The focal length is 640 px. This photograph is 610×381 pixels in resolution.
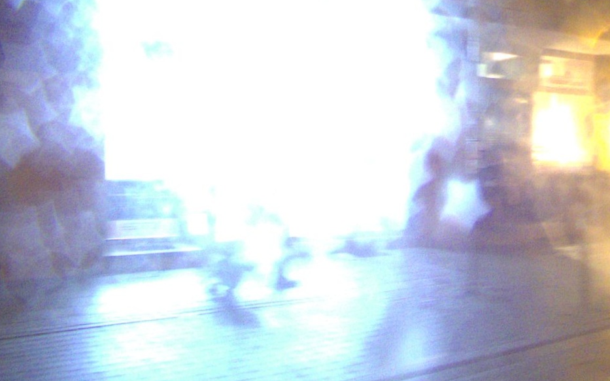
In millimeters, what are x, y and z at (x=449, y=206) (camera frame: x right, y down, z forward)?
(2158, 213, 9591)

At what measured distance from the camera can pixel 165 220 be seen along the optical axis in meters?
8.38

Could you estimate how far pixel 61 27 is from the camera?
6.80m

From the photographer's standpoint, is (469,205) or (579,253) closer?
(579,253)

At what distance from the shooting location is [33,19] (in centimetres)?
665

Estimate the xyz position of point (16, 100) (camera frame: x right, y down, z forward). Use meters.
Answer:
(-2.98, -0.89, 6.64)

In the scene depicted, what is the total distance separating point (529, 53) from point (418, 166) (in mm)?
2865

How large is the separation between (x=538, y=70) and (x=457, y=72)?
1.75 metres

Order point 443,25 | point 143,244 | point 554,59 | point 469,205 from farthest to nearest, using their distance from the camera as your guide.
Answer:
point 554,59, point 443,25, point 143,244, point 469,205

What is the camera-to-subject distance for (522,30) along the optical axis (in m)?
9.24

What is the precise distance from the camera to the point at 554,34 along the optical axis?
9571 millimetres

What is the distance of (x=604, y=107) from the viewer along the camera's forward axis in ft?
36.5

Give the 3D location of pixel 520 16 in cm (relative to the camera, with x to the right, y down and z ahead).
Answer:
(296, -230, 863)

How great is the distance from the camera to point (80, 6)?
6858mm

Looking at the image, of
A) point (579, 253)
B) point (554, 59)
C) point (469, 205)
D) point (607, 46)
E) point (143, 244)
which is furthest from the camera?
point (554, 59)

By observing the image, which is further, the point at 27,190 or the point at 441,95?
the point at 441,95

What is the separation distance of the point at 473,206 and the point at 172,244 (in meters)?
3.86

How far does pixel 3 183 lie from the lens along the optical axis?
6622 millimetres

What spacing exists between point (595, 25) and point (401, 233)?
4208 millimetres

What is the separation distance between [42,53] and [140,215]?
7.73 ft

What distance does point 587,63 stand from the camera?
11044mm

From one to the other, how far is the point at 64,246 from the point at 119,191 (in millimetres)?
1262

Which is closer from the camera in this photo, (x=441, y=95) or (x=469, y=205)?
(x=469, y=205)
